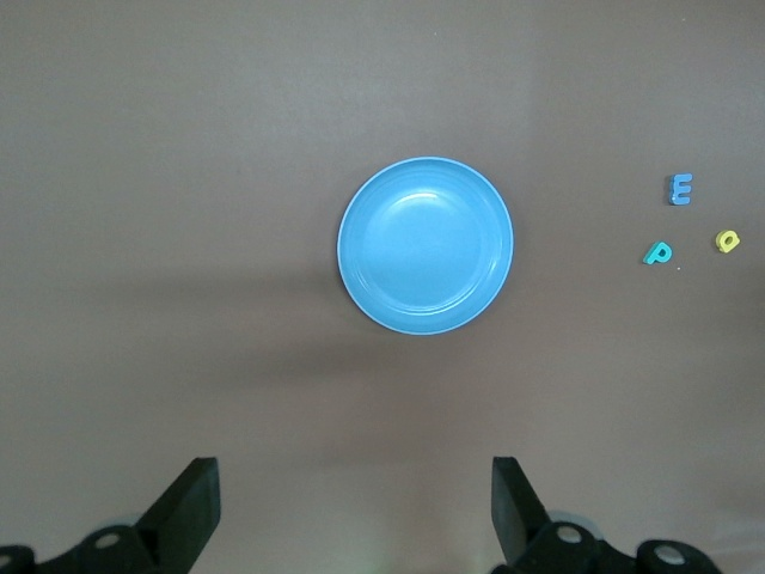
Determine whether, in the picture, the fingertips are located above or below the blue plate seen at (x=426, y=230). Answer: below
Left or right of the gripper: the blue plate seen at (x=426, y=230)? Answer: right
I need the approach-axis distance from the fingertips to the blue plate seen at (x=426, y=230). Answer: about 14.6 in
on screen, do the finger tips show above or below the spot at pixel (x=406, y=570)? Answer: above
